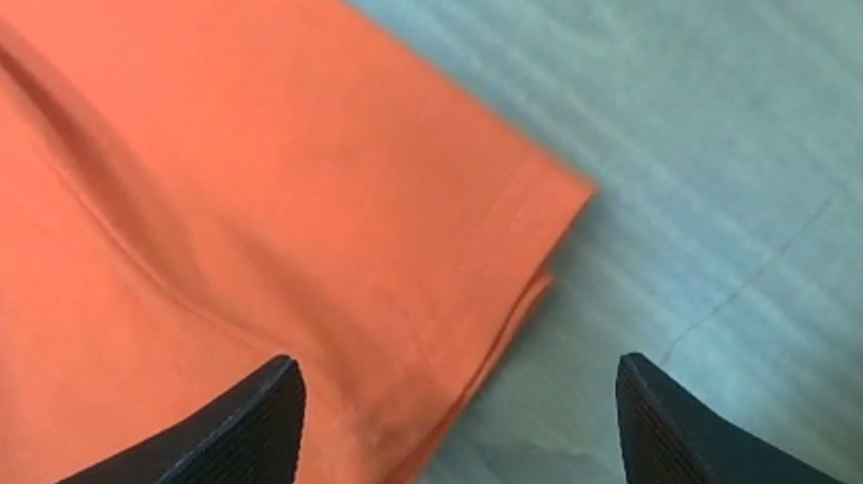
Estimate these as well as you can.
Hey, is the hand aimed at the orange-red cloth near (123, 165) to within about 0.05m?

No

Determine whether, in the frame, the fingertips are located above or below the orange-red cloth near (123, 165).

Below

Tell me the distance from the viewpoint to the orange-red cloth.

0.229m

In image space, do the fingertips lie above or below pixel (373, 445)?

Above

